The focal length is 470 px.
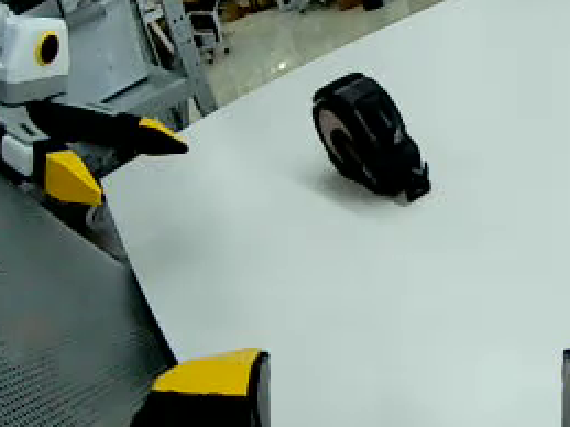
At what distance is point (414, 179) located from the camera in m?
0.334

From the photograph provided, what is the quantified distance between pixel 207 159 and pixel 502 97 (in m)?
0.338

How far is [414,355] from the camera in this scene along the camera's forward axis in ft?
0.757

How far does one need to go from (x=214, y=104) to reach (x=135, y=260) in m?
0.797

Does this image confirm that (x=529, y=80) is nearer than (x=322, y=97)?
No

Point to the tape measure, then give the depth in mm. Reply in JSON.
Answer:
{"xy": [370, 135], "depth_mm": 327}

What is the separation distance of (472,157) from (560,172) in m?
0.079

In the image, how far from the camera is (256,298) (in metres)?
0.317

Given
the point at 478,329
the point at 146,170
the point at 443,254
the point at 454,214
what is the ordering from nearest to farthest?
the point at 478,329 < the point at 443,254 < the point at 454,214 < the point at 146,170

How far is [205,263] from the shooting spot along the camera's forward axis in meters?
0.373

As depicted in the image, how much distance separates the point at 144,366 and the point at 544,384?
0.847 feet

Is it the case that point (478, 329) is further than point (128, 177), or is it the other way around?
point (128, 177)

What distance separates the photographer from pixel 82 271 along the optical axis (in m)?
0.358

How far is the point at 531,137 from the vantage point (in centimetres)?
34.3

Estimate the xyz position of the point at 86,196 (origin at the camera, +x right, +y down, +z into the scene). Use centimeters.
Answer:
(-12.7, -0.6, 27.9)

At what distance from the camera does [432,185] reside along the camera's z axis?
34.2 cm

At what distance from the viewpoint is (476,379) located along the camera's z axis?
20.3 cm

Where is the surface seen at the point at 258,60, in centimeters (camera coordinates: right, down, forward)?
(-25.0, -122.5, 367.9)
